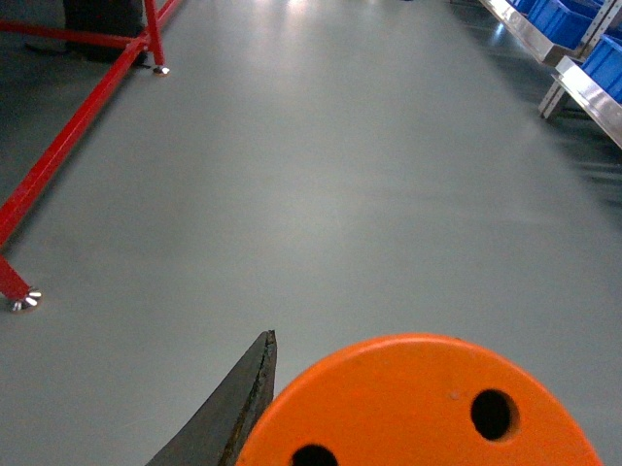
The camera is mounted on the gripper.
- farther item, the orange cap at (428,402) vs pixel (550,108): pixel (550,108)
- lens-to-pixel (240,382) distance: 78 mm
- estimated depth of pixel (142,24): 1921 mm
